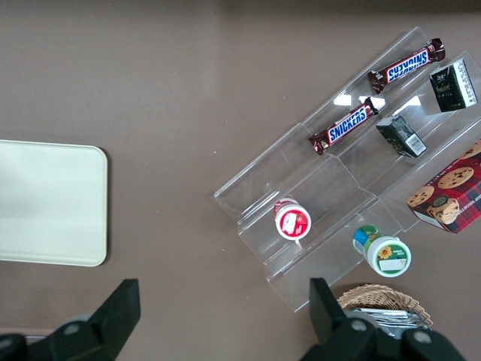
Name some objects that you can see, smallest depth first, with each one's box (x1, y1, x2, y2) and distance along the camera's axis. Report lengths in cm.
1. green white plastic jar: [352, 225, 411, 278], 37.6 cm
2. red white plastic jar: [274, 198, 311, 241], 41.3 cm
3. chocolate bar: [376, 116, 427, 158], 48.2 cm
4. chocolate bar: [309, 98, 378, 155], 52.3 cm
5. wicker basket: [337, 284, 433, 326], 59.4 cm
6. clear plastic tray: [214, 28, 481, 311], 59.7 cm

